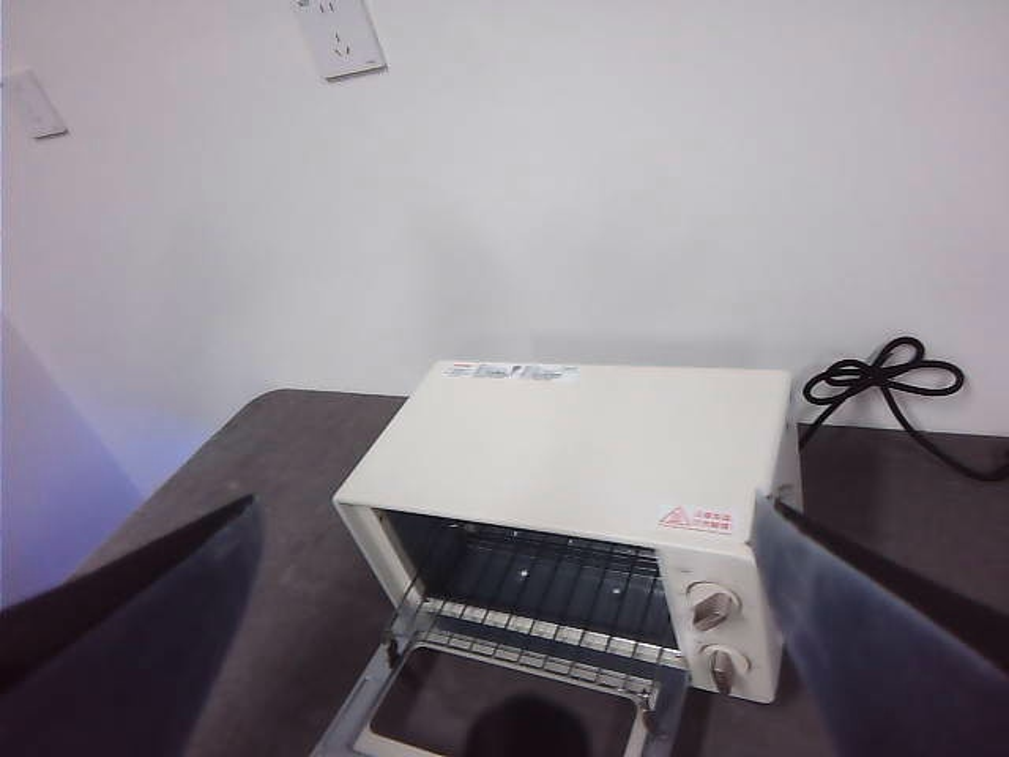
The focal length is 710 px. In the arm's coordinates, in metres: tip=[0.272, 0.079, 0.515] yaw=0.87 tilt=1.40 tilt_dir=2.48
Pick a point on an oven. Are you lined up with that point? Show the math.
Oven: at (599, 522)
Spot straight below the gripper: below the image
Offset right in the image ≈ 0.008 m
Offset up in the image ≈ 0.299 m
Image right, in the arm's axes = (cos(yaw), sin(yaw)) = (cos(0.87), sin(0.87)) = (0.645, 0.764)
Image up, in the arm's axes = (-sin(yaw), cos(yaw)) = (-0.764, 0.645)
Move = offset right × image right + offset up × image up = 0.008 × (0.645, 0.764) + 0.299 × (-0.764, 0.645) = (-0.223, 0.199) m
Goal = tip + move = (0.272, 0.079) + (-0.223, 0.199) = (0.049, 0.278) m
Length of the move = √((-0.223)² + 0.199²) = 0.299 m
Lined up (within 0.02 m)? 0.299 ≥ 0.02, so no
